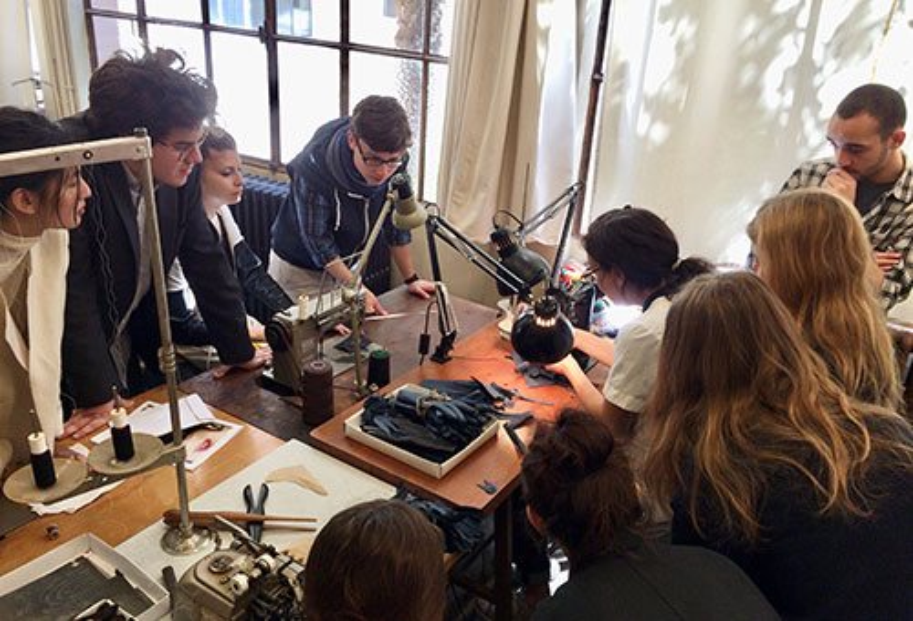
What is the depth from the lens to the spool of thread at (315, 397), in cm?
178.5
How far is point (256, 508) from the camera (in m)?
1.456
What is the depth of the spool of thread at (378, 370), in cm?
194.7
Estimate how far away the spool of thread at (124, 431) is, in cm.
106.6
